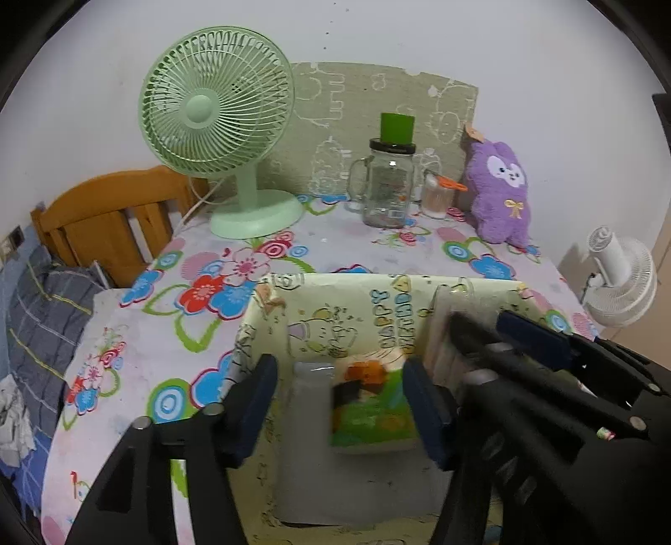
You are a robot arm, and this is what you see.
Give the pixel coordinates of a paper-lined box. (269, 310)
